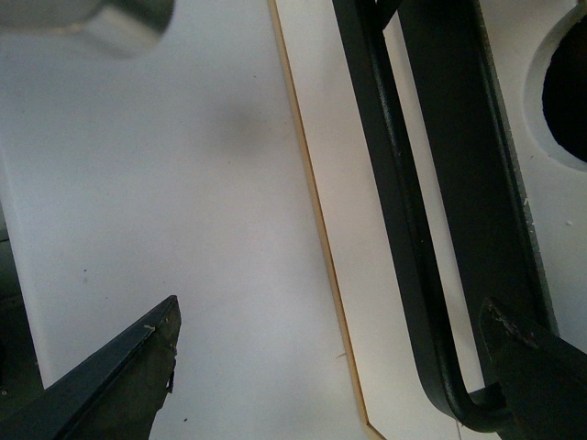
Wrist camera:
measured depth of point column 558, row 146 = 0.10 meters
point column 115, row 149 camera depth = 0.23 meters
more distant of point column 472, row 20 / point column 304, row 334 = point column 304, row 334
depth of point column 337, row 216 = 0.23 meters
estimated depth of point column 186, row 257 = 0.24 meters
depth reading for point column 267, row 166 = 0.26 meters
